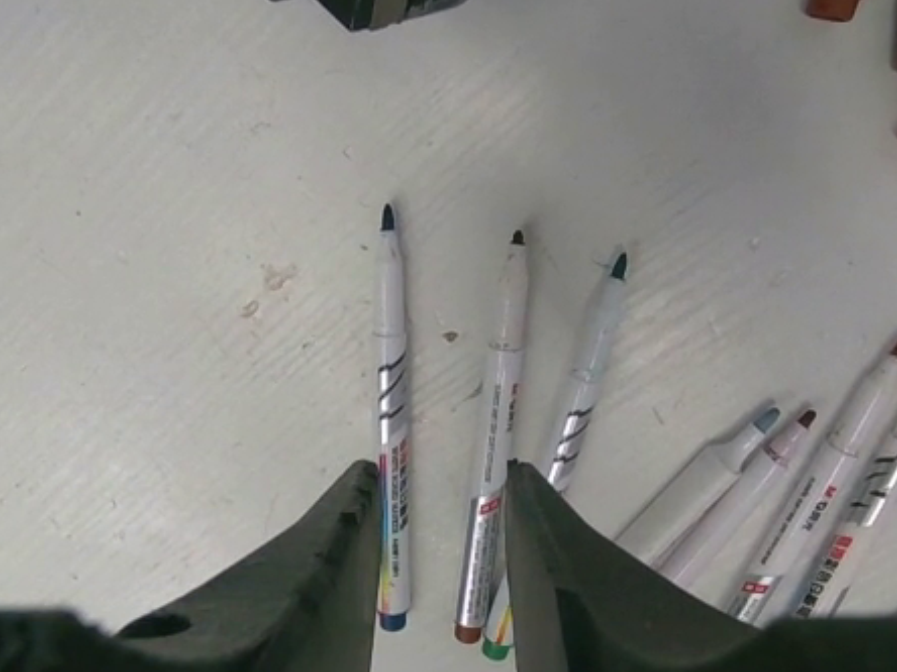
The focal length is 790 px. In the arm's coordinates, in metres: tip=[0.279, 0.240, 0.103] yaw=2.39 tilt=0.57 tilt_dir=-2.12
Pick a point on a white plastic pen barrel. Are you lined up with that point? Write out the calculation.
White plastic pen barrel: at (392, 319)
Going straight down, the gripper lands at: (483, 358)
Gap right in the image: about -0.026 m
Gap up in the image: about 0.010 m
Image right, in the arm's axes = (cos(yaw), sin(yaw)) = (cos(2.39), sin(2.39)) = (-0.731, 0.683)
Image up, in the arm's axes = (-sin(yaw), cos(yaw)) = (-0.683, -0.731)
Move = gap right * image right + gap up * image up = -0.026 * (-0.731, 0.683) + 0.010 * (-0.683, -0.731) = (0.012, -0.025) m
New position = tip + move = (0.279, 0.240) + (0.012, -0.025) = (0.291, 0.215) m
Length of the move = sqrt(0.012^2 + (-0.025)^2) = 0.028 m
Lined up (within 0.02 m)? 0.028 >= 0.02, so no
